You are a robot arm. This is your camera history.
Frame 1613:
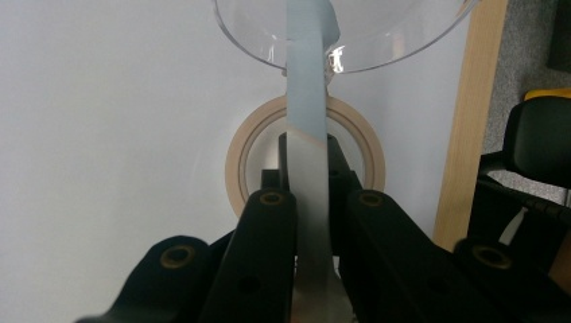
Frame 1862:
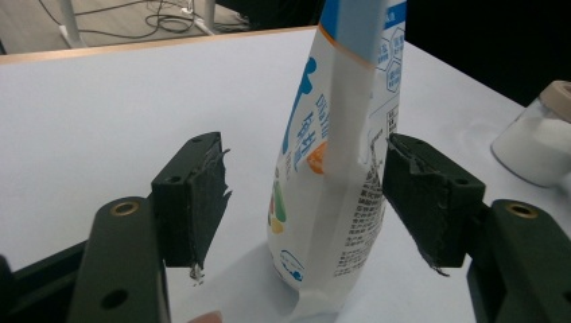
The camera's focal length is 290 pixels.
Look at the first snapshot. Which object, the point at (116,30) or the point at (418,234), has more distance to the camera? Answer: the point at (116,30)
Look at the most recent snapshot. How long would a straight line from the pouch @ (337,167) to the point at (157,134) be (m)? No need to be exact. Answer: about 0.19 meters
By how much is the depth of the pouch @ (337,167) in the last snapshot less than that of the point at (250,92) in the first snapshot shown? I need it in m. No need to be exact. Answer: 0.14 meters
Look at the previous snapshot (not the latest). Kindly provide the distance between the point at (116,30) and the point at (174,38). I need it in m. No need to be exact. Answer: about 0.04 meters
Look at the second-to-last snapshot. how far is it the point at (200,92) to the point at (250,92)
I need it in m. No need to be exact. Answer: about 0.04 meters
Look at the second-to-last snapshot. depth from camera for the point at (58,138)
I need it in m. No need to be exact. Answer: about 0.22 meters
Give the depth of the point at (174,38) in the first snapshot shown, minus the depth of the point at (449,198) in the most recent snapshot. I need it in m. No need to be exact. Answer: 0.15 meters
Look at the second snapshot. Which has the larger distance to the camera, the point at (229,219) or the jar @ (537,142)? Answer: the jar @ (537,142)
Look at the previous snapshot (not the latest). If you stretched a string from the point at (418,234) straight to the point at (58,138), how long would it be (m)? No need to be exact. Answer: about 0.25 meters
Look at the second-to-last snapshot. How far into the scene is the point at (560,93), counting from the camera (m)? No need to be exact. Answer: about 0.99 meters
